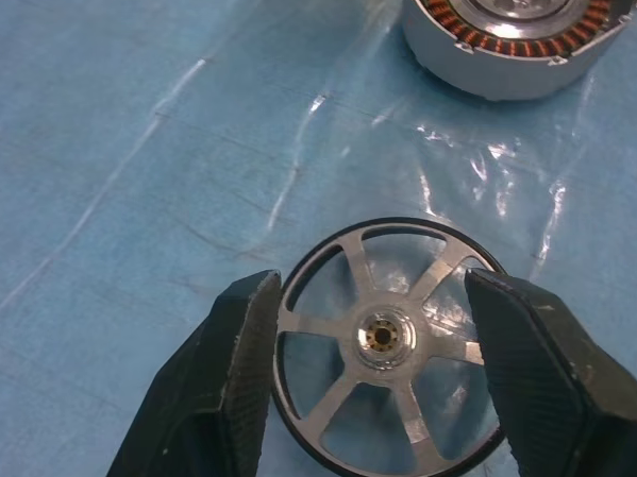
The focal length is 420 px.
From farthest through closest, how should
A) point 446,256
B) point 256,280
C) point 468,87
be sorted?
point 468,87, point 446,256, point 256,280

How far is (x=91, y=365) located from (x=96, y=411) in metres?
0.017

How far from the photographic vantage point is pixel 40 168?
19.3 centimetres

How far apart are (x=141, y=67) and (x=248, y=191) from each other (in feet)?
0.291

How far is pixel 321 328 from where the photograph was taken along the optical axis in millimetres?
138

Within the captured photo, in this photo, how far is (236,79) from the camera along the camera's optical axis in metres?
0.201

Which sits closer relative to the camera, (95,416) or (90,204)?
(95,416)

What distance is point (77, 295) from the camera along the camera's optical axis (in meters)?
0.173

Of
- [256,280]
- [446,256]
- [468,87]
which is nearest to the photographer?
[256,280]

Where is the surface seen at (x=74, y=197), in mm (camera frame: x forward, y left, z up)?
(187, 109, 19)

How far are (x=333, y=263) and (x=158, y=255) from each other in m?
0.073

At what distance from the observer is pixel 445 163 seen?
0.178 metres

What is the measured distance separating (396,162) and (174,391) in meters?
0.141

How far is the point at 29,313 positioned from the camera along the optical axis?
17.2 centimetres

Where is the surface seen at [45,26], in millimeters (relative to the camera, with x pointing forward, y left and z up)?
(220, 143, 112)

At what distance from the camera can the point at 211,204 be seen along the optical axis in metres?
0.181

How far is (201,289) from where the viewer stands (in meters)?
0.170

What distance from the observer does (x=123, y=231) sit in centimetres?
18.1

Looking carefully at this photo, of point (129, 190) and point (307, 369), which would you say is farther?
point (129, 190)

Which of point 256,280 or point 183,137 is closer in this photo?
point 256,280

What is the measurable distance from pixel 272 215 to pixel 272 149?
0.104 ft

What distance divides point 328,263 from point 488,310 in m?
0.086

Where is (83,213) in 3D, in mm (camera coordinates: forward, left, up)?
(185, 104, 11)
